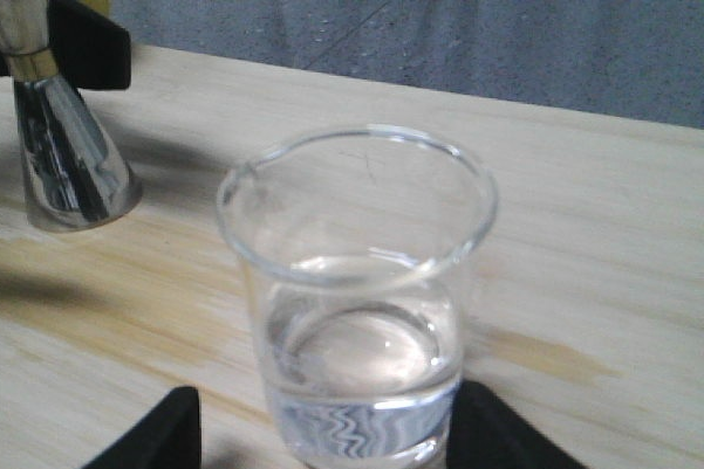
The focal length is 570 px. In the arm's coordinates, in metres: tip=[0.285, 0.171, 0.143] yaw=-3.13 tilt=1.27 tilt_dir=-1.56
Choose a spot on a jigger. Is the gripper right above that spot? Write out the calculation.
Jigger: pixel (80, 184)
Where the gripper would land: (337, 423)
Gap right in the picture: about -0.083 m
Gap up in the picture: about 0.098 m
Picture right, in the arm's axes = (cos(yaw), sin(yaw)) = (cos(-3.13), sin(-3.13)) = (-1.000, -0.012)
Picture up, in the arm's axes = (-sin(yaw), cos(yaw)) = (0.012, -1.000)
Move = gap right * picture right + gap up * picture up = -0.083 * (-1.000, -0.012) + 0.098 * (0.012, -1.000) = (0.084, -0.097) m
New position = tip + move = (0.285, 0.171) + (0.084, -0.097) = (0.369, 0.074) m
Length of the move = sqrt(0.084^2 + (-0.097)^2) = 0.128 m
Lined up (within 0.02 m)? 0.128 >= 0.02, so no
